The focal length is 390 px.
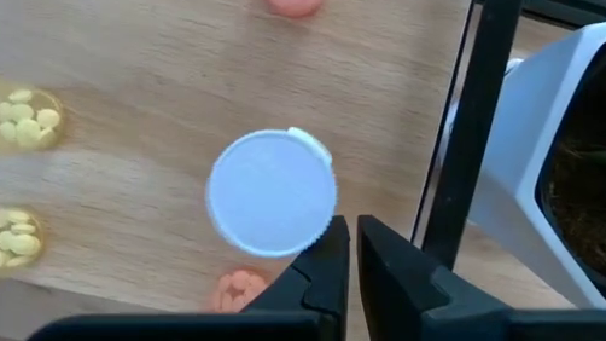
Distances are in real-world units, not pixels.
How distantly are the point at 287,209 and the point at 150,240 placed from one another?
3.27 inches

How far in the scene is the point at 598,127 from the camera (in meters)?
0.17

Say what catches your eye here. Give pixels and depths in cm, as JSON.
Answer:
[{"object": "white-capped bottle", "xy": [273, 192], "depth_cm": 8.0}]

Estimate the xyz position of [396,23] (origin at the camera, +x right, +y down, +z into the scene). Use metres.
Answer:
(0.034, -0.053, 0.139)

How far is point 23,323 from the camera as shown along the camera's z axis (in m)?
0.29

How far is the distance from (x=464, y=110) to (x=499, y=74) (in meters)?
0.01

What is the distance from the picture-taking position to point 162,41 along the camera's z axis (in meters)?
0.14

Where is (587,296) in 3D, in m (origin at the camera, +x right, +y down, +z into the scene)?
(0.118, 0.053, 0.157)

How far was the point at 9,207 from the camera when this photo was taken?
0.14 metres

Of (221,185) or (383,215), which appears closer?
(221,185)

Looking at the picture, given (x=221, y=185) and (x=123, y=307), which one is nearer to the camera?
(x=221, y=185)

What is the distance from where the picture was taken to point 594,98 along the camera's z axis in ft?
0.55

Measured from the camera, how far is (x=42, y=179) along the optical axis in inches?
5.55

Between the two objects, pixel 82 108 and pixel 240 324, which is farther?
pixel 82 108

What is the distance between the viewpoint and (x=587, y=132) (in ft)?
0.56

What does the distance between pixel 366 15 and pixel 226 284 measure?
10.9 cm

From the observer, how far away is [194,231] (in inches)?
5.64

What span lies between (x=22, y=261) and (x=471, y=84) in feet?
0.52
